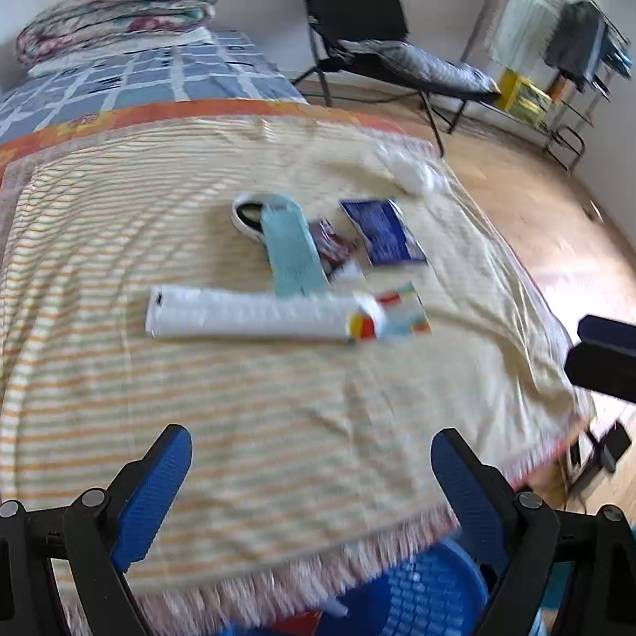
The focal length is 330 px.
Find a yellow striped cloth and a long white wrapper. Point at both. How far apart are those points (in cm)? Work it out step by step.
Yellow striped cloth: pixel (311, 439), depth ≈ 20.5 cm
Long white wrapper: pixel (179, 312), depth ≈ 21.4 cm
Offset in the image plane ≈ 12.1 cm
Depth offset = 21.4 − 20.5 = 0.9 cm
Total distance = √(offset in the image plane² + depth offset²) = √(12.1² + 0.9²) = 12.1 cm
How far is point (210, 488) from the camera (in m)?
0.176
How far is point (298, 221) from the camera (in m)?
0.260
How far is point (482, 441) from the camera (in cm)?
23.2
